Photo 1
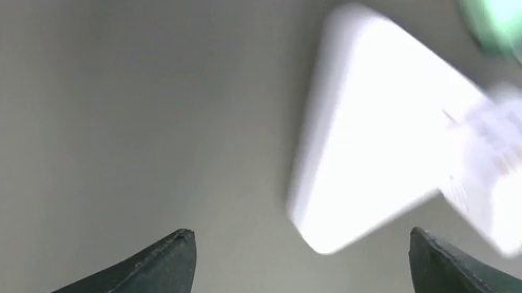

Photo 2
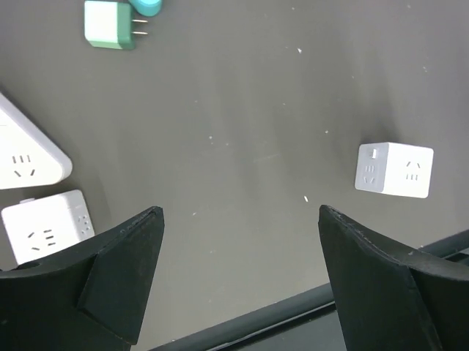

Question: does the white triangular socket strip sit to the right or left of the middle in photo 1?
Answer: Right

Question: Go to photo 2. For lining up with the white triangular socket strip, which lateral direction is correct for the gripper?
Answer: Left

